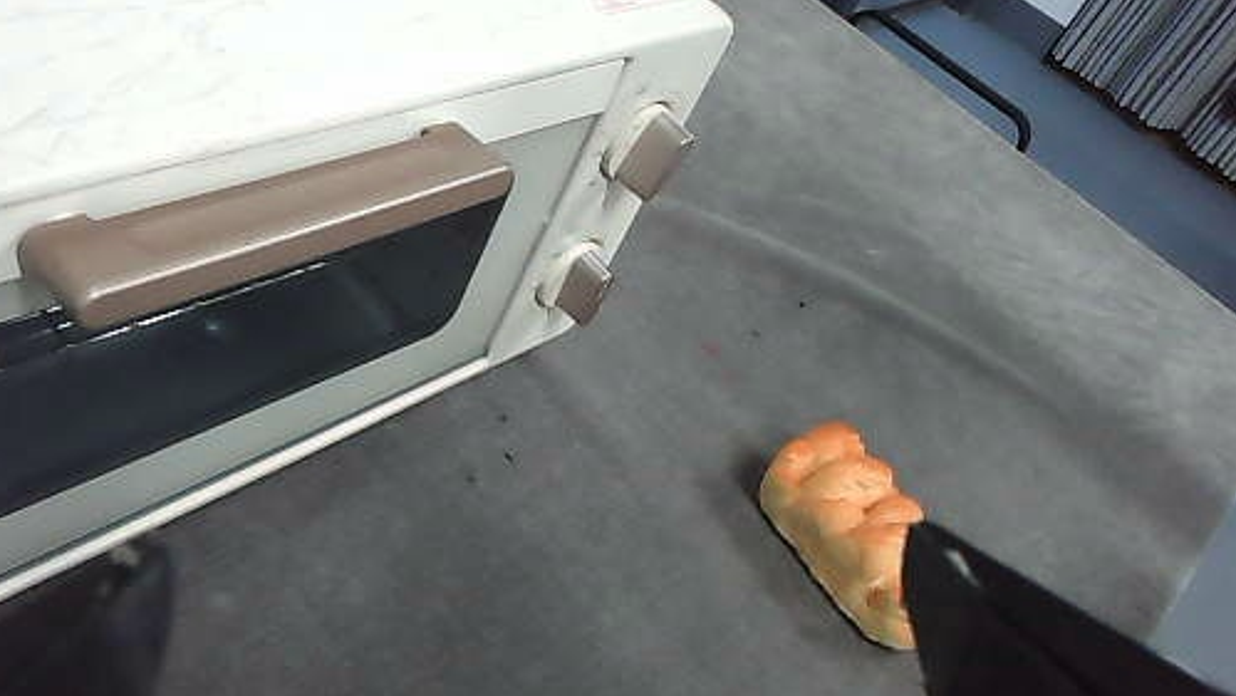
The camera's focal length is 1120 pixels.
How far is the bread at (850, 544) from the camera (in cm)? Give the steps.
True span ≈ 5.8 cm
Opposite edges: (810, 575), (910, 498)
Span in the image = √((910 − 810)² + (575 − 498)²) = 126 px
Distance from the camera = focal length × true span / span in the image = 1120 × 5.8 / 126 = 51.6 cm
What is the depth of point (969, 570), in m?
0.105
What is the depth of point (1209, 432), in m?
0.734
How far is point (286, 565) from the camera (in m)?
0.432
